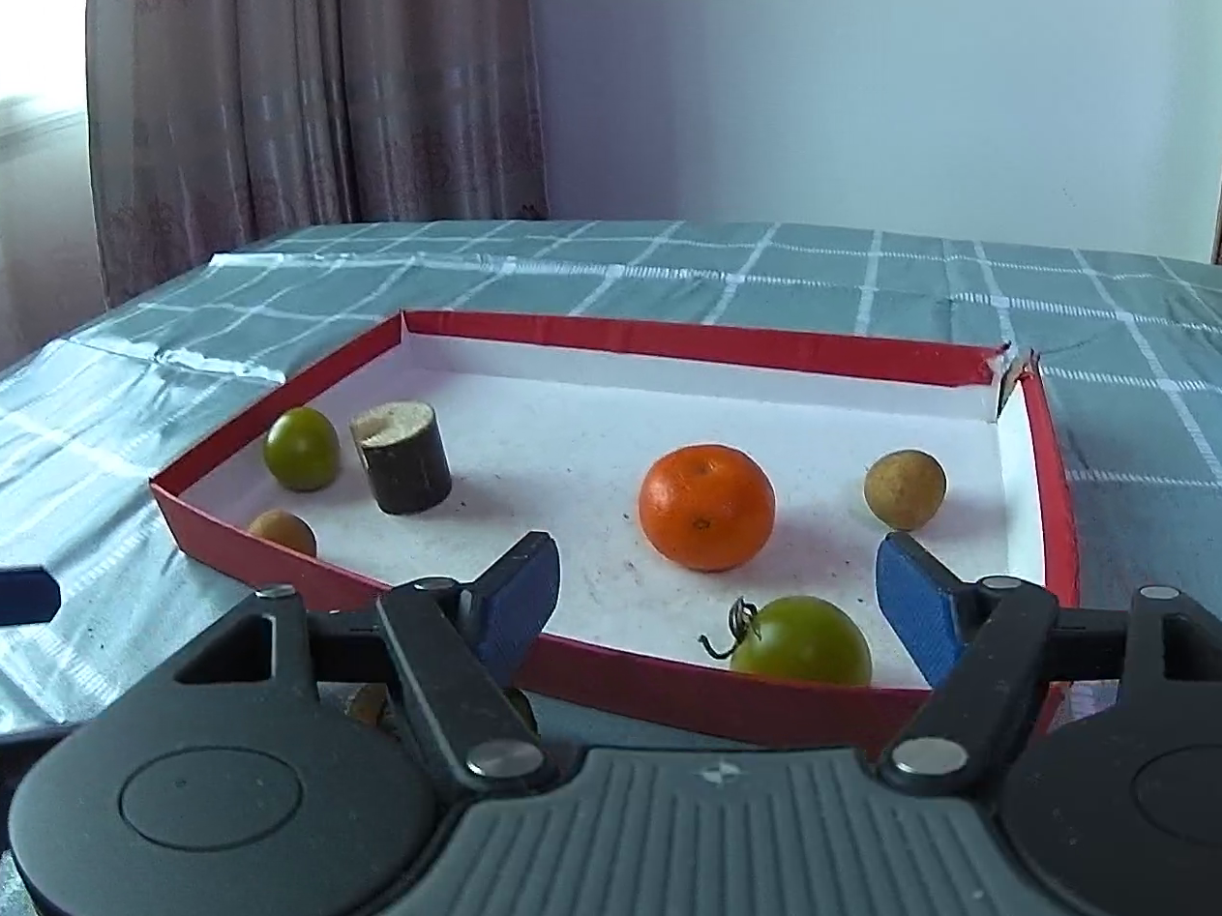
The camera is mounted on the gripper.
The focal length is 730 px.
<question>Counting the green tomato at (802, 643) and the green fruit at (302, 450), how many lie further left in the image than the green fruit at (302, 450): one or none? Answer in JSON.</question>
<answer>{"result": "none"}</answer>
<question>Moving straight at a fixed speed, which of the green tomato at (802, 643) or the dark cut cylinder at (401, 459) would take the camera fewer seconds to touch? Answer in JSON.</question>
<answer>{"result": "the green tomato"}</answer>
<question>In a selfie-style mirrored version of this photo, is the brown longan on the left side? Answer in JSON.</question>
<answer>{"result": "yes"}</answer>
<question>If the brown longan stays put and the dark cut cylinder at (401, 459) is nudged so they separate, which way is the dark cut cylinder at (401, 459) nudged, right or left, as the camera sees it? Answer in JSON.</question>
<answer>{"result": "left"}</answer>
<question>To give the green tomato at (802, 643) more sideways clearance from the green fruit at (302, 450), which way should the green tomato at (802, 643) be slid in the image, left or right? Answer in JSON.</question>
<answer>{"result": "right"}</answer>
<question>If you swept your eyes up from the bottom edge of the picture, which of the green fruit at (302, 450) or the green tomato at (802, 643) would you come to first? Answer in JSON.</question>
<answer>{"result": "the green tomato"}</answer>
